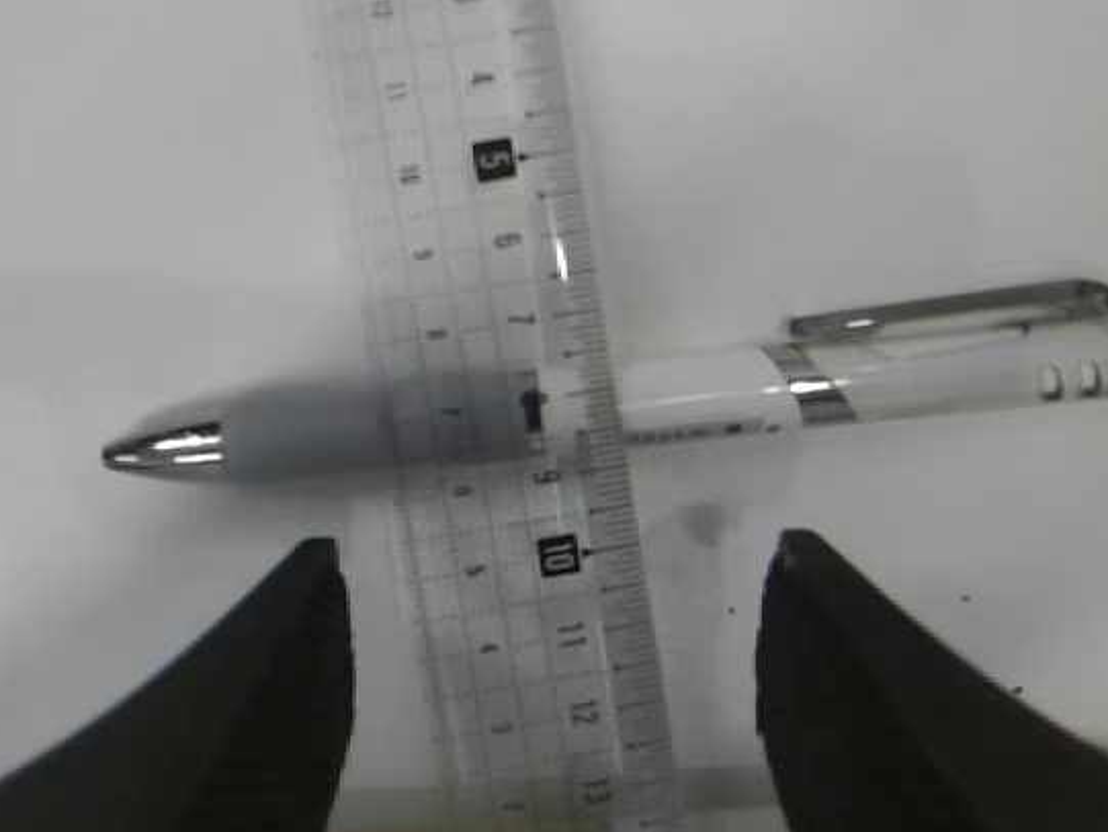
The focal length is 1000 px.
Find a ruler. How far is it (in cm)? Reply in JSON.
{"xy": [437, 21], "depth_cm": 13.0}
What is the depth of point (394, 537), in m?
0.140
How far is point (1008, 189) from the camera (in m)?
0.136
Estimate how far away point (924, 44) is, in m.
0.133
